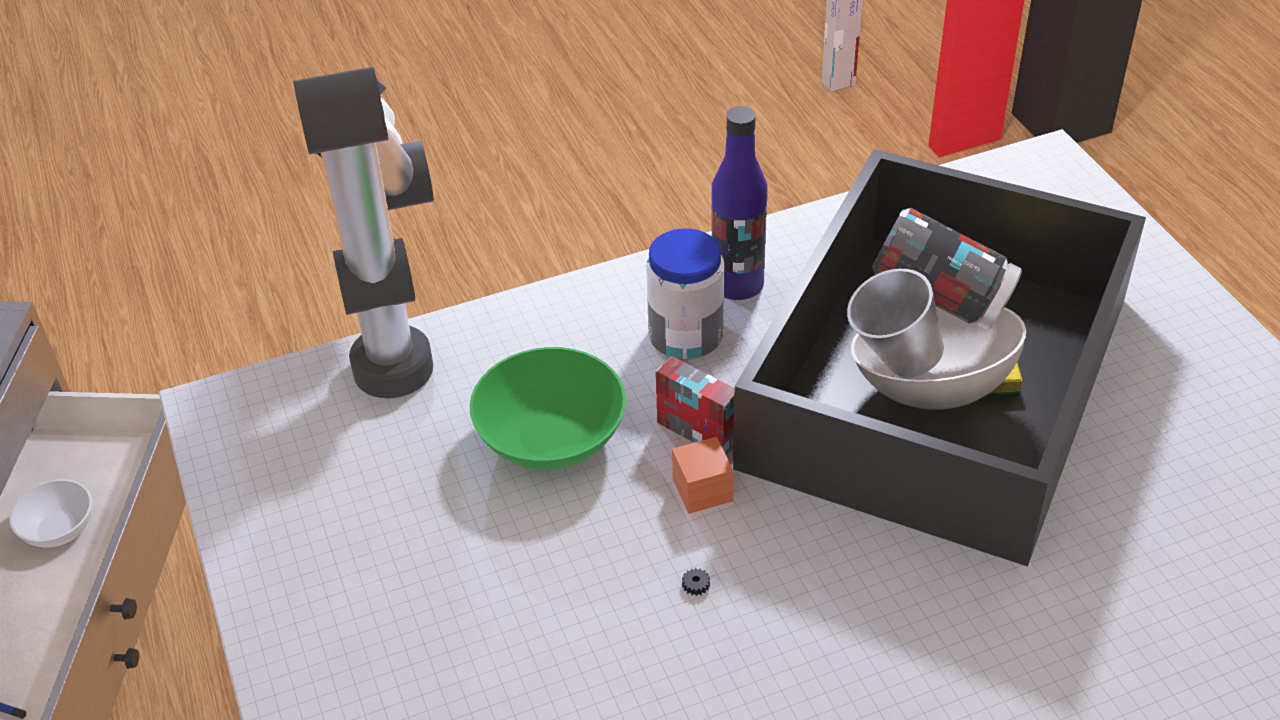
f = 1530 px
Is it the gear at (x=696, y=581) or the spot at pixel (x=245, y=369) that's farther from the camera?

spot at pixel (x=245, y=369)

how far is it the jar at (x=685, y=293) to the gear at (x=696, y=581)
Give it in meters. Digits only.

0.31

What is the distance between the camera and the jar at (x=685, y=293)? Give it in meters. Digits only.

1.57

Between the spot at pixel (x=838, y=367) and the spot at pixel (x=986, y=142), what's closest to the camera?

spot at pixel (x=838, y=367)

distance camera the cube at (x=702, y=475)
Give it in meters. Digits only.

1.47

